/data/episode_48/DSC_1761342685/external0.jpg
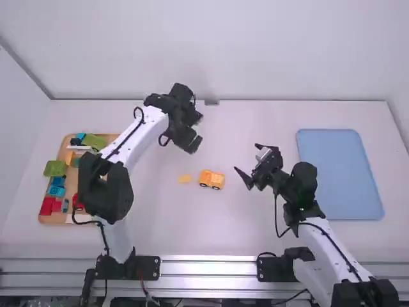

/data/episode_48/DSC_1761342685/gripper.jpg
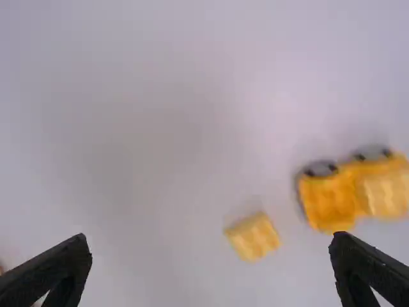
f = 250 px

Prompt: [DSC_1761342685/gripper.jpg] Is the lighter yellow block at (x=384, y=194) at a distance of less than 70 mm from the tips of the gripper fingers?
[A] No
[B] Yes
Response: [A]

